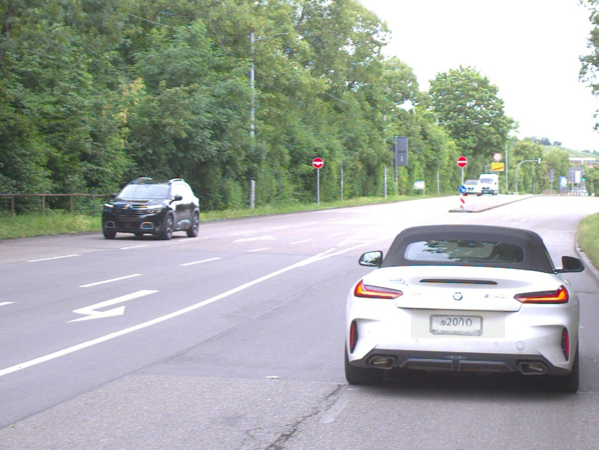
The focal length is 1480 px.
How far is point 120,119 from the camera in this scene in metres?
53.2

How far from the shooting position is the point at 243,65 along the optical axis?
210 feet

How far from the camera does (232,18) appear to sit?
62221 millimetres

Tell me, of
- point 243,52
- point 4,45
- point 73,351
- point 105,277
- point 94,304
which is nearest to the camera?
point 73,351

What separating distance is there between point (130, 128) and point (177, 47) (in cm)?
836

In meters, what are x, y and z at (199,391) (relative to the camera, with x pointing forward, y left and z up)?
(11.56, 0.78, -1.29)

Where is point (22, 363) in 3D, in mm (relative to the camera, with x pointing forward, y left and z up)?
(13186, 2459, -1221)

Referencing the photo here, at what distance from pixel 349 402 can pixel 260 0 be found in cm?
5676

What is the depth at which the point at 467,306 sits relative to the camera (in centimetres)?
1067

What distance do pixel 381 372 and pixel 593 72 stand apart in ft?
170

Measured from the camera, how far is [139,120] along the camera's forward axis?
5318cm

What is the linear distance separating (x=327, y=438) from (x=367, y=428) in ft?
1.44

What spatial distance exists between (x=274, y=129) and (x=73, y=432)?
203ft

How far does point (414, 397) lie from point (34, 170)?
108 feet

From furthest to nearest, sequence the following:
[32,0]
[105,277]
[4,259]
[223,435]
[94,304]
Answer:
1. [32,0]
2. [4,259]
3. [105,277]
4. [94,304]
5. [223,435]

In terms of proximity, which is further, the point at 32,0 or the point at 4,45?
the point at 4,45

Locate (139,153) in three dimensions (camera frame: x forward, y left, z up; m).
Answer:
(52.78, 5.69, 2.53)

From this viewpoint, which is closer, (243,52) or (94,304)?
(94,304)

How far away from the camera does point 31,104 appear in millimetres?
47558

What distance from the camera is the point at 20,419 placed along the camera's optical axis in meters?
9.96

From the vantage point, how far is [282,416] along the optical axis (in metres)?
10.4

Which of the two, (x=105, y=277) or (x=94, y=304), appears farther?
(x=105, y=277)

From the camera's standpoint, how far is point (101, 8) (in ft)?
121
